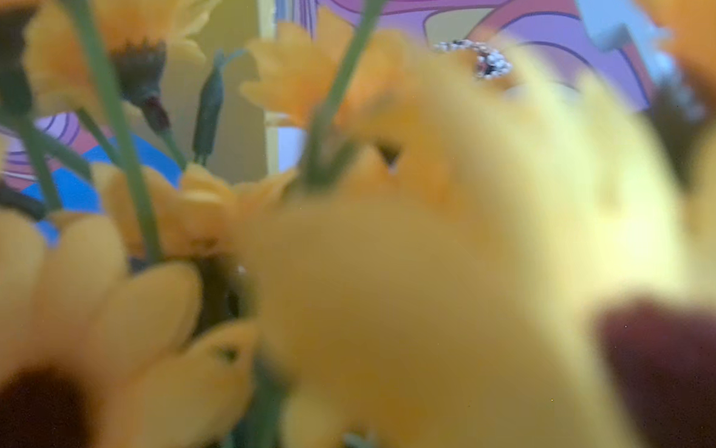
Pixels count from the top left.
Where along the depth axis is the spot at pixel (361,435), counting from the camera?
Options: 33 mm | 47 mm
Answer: 47 mm
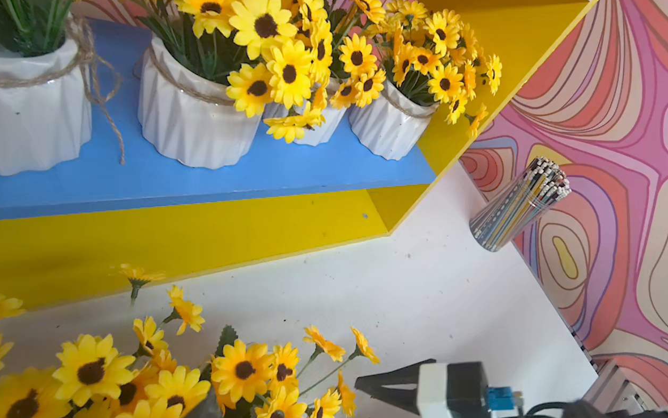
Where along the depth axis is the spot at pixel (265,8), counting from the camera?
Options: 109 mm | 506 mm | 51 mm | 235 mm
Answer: 235 mm
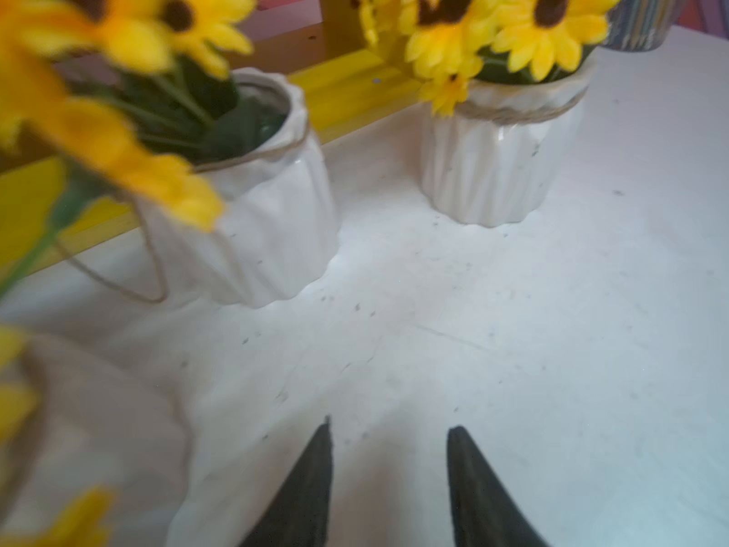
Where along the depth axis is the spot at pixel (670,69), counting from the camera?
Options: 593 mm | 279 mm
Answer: 279 mm
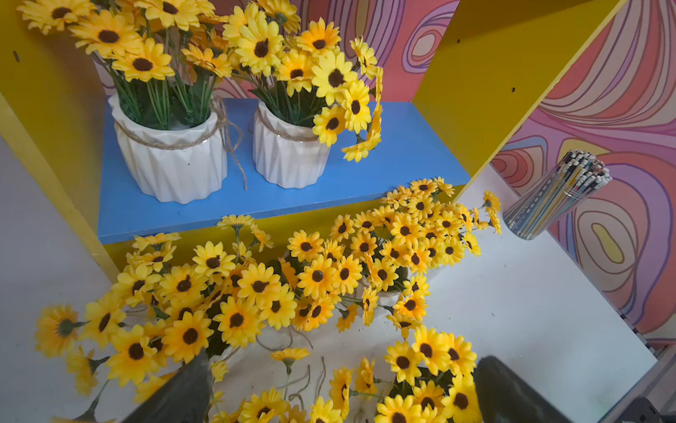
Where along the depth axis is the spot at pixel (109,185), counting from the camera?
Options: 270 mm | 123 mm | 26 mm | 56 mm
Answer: 270 mm
